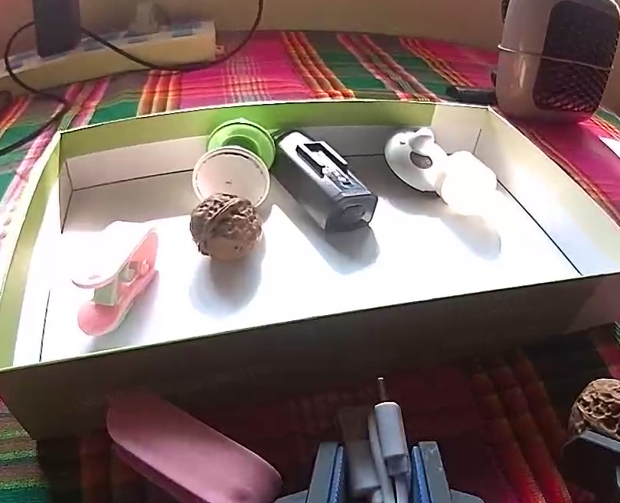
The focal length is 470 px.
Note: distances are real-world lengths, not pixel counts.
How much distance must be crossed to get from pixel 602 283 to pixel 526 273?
0.049 metres

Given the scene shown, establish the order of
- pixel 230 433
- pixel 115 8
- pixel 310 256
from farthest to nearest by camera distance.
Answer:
pixel 115 8 → pixel 310 256 → pixel 230 433

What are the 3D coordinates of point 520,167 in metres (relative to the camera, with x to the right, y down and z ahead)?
(0.114, -0.051, 0.242)

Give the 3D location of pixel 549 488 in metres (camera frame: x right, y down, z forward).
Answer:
(0.076, 0.074, 0.122)

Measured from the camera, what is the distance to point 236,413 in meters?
0.139

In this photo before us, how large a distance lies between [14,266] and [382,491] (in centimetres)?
13.5

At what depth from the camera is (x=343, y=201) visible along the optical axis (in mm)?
198

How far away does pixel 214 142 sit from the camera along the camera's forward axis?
8.63 inches

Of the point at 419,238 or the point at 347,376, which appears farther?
the point at 419,238

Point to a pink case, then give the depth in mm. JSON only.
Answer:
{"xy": [192, 468], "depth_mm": 101}

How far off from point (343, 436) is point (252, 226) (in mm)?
92

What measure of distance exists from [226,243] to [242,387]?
0.201ft

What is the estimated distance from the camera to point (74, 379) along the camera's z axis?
11.2cm

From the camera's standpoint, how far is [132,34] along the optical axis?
15.84 inches

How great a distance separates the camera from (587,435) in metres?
0.113

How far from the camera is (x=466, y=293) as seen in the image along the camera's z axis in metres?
0.134

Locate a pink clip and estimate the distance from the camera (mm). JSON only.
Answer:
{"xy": [118, 280], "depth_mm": 159}

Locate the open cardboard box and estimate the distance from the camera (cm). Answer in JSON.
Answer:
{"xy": [298, 345], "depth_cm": 12.8}

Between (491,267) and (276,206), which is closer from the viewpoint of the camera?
(491,267)

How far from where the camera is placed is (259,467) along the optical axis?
10.5cm
